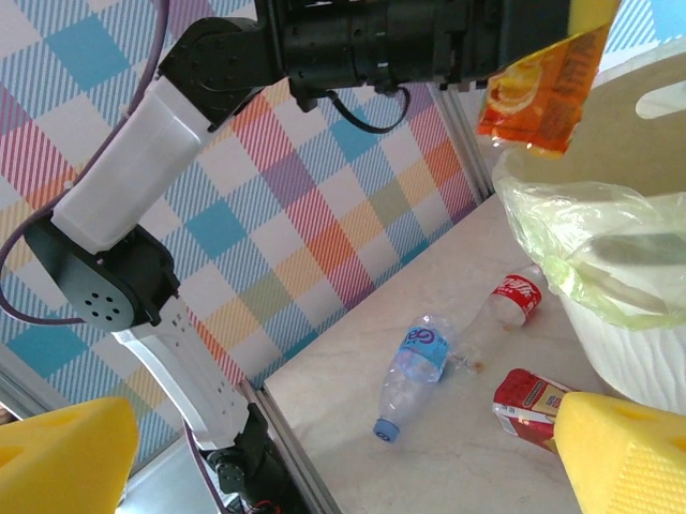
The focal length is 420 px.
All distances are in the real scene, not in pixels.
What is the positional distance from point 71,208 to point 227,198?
0.46 meters

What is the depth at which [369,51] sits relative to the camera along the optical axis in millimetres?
275

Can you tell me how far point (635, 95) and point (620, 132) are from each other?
3.6 centimetres

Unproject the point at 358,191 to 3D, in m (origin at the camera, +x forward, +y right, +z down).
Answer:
(0.921, 0.045, -0.147)

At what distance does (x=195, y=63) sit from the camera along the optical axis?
29.1 centimetres

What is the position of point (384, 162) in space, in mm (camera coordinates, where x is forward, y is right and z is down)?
(935, 102, -214)

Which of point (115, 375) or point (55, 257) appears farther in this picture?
point (115, 375)

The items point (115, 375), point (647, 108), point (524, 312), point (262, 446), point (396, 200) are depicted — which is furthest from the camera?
point (396, 200)

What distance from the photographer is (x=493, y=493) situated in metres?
0.45

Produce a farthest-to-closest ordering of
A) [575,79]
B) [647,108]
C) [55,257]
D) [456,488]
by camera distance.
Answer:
[456,488]
[647,108]
[55,257]
[575,79]

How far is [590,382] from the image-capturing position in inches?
19.59

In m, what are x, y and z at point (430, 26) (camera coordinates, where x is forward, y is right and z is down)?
(0.259, 0.057, -0.144)

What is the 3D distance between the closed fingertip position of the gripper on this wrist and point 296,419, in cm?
66.2

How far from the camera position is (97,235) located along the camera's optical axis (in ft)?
1.17

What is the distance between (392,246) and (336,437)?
0.48 m

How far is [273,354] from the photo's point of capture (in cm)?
90.6

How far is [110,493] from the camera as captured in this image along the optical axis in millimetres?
84

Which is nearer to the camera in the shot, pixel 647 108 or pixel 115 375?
pixel 647 108

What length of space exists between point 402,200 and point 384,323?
1.044 ft

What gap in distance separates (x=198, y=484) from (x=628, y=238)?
2.341 feet

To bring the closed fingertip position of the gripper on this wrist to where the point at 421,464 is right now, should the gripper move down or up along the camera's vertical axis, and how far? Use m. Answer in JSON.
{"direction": "down", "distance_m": 0.221}

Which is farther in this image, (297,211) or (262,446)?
(297,211)

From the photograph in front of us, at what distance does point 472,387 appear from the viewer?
578 mm

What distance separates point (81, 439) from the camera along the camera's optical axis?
0.247ft

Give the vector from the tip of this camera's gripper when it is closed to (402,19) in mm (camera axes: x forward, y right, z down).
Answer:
(170, 39, -185)

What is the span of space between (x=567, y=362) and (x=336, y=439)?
339mm

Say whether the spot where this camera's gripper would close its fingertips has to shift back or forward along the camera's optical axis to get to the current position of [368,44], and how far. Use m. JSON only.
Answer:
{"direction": "forward", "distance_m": 0.180}
